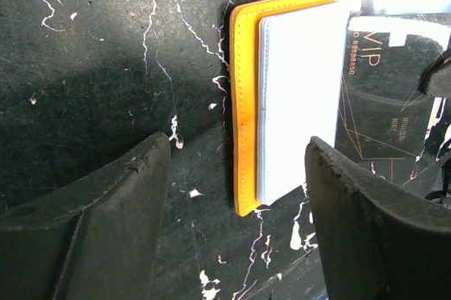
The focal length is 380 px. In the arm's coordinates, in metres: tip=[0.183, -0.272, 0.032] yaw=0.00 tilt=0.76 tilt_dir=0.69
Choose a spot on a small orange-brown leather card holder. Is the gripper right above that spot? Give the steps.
Small orange-brown leather card holder: at (245, 111)
Going straight down, the gripper lands at: (211, 123)
Offset right in the picture ≈ 0.015 m
Offset up in the picture ≈ 0.004 m
Picture right, in the arm's axes = (cos(yaw), sin(yaw)) = (cos(0.00), sin(0.00)) = (1.000, 0.000)
Picture up, in the arm's axes = (-sin(yaw), cos(yaw)) = (0.000, 1.000)
Move = offset right * picture right + offset up * picture up = 0.015 * (1.000, 0.000) + 0.004 * (0.000, 1.000) = (0.015, 0.004) m
Target = tip + move = (0.183, -0.272) + (0.015, 0.004) = (0.198, -0.268) m
Distance to move = sqrt(0.015^2 + 0.004^2) = 0.016 m
Lined up (within 0.02 m)? 0.016 < 0.02, so yes
